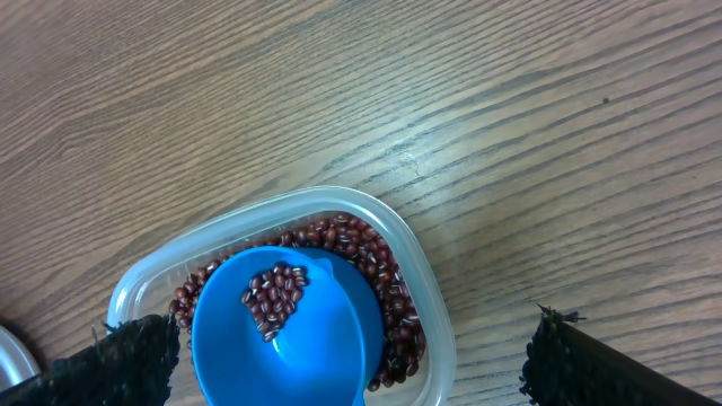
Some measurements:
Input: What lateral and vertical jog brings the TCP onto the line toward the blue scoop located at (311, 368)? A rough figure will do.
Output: 0.03 m to the left and 0.09 m down
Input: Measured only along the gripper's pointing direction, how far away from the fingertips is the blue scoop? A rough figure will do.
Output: approx. 0.07 m
